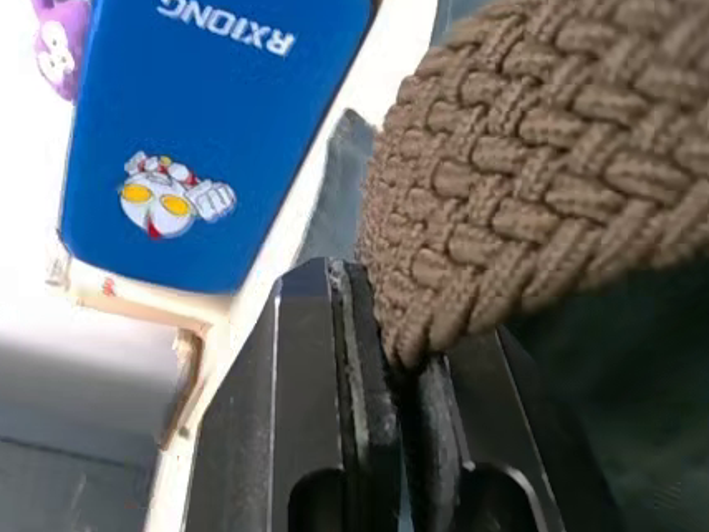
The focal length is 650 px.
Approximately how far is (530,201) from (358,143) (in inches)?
14.01

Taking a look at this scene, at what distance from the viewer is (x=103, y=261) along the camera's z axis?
2.182 ft

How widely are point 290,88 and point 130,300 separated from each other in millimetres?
376

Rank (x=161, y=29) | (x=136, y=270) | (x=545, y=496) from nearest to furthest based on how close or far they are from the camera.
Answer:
(x=545, y=496)
(x=161, y=29)
(x=136, y=270)

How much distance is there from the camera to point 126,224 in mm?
631

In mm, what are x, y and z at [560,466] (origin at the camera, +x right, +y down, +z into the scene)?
(19, 19, 61)

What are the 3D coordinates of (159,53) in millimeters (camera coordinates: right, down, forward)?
(-155, -168, 510)

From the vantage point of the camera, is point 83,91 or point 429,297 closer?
point 429,297

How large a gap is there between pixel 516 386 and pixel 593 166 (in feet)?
0.074

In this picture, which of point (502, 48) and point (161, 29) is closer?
point (502, 48)

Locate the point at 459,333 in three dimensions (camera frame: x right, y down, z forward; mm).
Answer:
(10, 7, 64)

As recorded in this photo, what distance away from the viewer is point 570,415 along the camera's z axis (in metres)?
0.065

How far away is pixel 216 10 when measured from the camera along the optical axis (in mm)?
490

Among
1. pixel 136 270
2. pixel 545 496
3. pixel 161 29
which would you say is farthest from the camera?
pixel 136 270

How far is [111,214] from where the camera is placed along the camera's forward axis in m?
0.621

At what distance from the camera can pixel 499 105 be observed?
64mm

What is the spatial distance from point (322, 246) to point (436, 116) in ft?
1.185

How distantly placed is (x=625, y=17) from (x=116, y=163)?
1.897 feet

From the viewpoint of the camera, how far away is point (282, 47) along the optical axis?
20.14 inches

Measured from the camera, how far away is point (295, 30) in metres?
0.503

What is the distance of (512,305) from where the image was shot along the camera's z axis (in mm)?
62

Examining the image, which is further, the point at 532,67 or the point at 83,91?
the point at 83,91

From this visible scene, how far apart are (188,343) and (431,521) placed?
870mm
